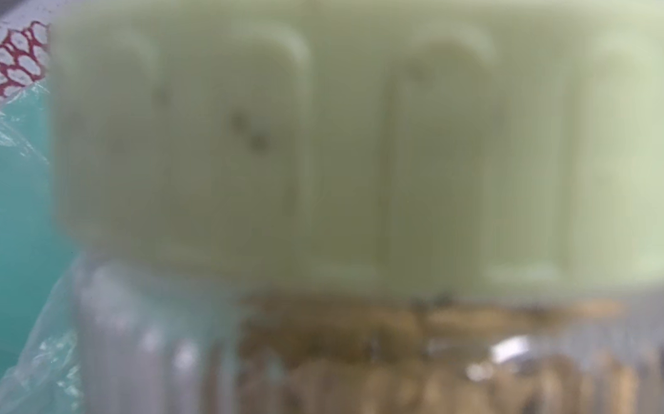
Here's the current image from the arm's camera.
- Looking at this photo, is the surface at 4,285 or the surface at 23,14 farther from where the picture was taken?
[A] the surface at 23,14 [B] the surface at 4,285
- A
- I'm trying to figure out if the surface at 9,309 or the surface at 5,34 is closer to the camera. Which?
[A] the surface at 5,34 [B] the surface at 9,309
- B
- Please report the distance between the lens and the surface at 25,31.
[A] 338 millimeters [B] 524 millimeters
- B
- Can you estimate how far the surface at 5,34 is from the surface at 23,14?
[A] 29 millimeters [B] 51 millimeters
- A
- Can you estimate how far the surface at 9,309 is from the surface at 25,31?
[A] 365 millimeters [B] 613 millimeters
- A
